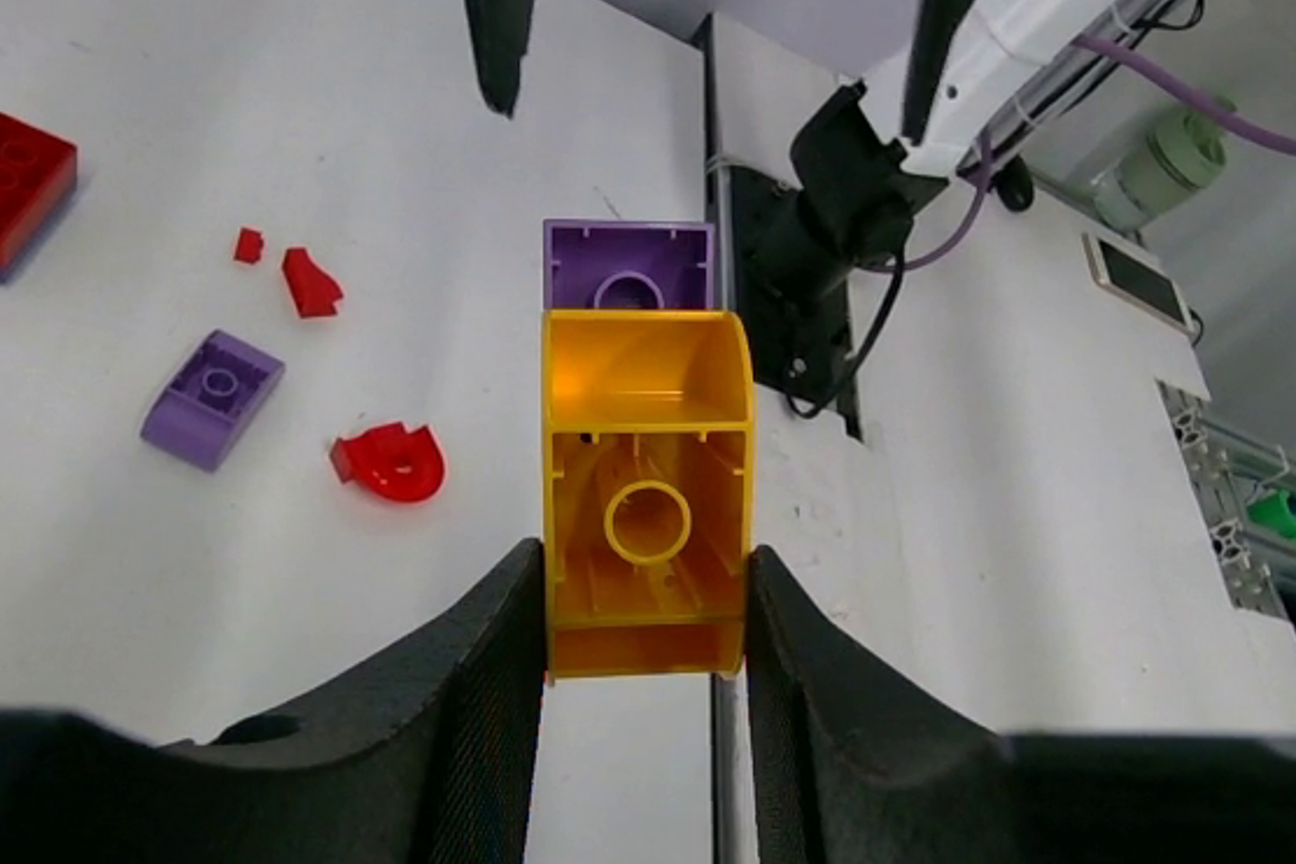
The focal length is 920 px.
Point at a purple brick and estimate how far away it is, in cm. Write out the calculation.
Location: (628, 261)
Edge pixels: (544, 264), (714, 264)
Span in pixels = 714 - 544 = 170 px
Actual span: about 3.1 cm
Depth = focal length * actual span / span in pixels = 920 * 3.1 / 170 = 16.8 cm
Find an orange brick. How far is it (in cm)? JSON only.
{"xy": [642, 490], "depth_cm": 14.0}
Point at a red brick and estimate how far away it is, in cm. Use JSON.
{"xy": [5, 187], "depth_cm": 37.2}
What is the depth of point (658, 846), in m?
0.413
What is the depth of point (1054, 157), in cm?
101.0
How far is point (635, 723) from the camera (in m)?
0.436
